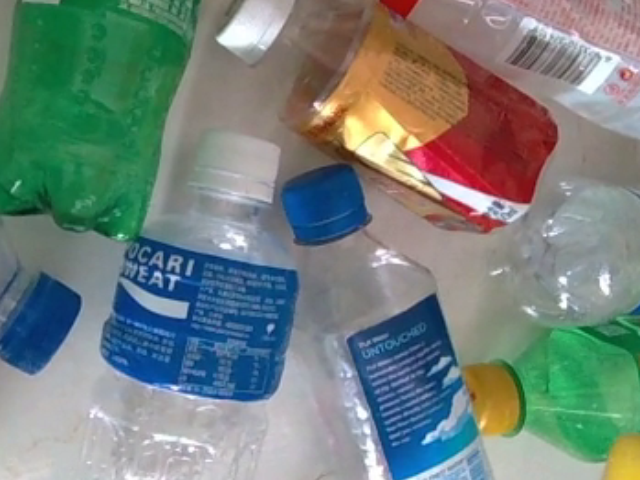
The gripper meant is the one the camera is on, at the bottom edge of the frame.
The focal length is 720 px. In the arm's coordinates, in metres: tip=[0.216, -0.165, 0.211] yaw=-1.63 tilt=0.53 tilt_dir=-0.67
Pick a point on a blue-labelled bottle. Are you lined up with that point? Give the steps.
Blue-labelled bottle: at (387, 381)
Spot straight below the gripper: (87, 300)
Error right in the image ≈ 0.103 m
Error up in the image ≈ -0.033 m
Image right, in the arm's axes = (cos(yaw), sin(yaw)) = (cos(-1.63), sin(-1.63)) = (-0.059, -0.998)
Image up, in the arm's axes = (-sin(yaw), cos(yaw)) = (0.998, -0.059)
Move = error right · image right + error up · image up = 0.103 · (-0.059, -0.998) + (-0.033) · (0.998, -0.059) = (-0.039, -0.101) m
Goal = tip + move = (0.216, -0.165) + (-0.039, -0.101) = (0.177, -0.266) m
Distance to move = √((-0.039)² + (-0.101)²) = 0.108 m
Lined up (within 0.02 m)? 0.108 ≥ 0.02, so no
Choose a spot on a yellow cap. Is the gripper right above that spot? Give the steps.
Yellow cap: at (497, 405)
Spot straight below the gripper: (87, 300)
Error right in the image ≈ 0.165 m
Error up in the image ≈ -0.053 m
Image right, in the arm's axes = (cos(yaw), sin(yaw)) = (cos(-1.63), sin(-1.63)) = (-0.059, -0.998)
Image up, in the arm's axes = (-sin(yaw), cos(yaw)) = (0.998, -0.059)
Move = error right · image right + error up · image up = 0.165 · (-0.059, -0.998) + (-0.053) · (0.998, -0.059) = (-0.063, -0.162) m
Goal = tip + move = (0.216, -0.165) + (-0.063, -0.162) = (0.153, -0.327) m
Distance to move = √((-0.063)² + (-0.162)²) = 0.174 m
Lined up (within 0.02 m)? 0.174 ≥ 0.02, so no
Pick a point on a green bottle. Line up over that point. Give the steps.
Green bottle: at (107, 8)
Spot straight below the gripper: (87, 300)
Error right in the image ≈ 0.004 m
Error up in the image ≈ 0.093 m
Image right, in the arm's axes = (cos(yaw), sin(yaw)) = (cos(-1.63), sin(-1.63)) = (-0.059, -0.998)
Image up, in the arm's axes = (-sin(yaw), cos(yaw)) = (0.998, -0.059)
Move = error right · image right + error up · image up = 0.004 · (-0.059, -0.998) + 0.093 · (0.998, -0.059) = (0.093, -0.009) m
Goal = tip + move = (0.216, -0.165) + (0.093, -0.009) = (0.309, -0.174) m
Distance to move = √(0.093² + (-0.009)²) = 0.093 m
Lined up already (within 0.02 m)? 0.093 ≥ 0.02, so no
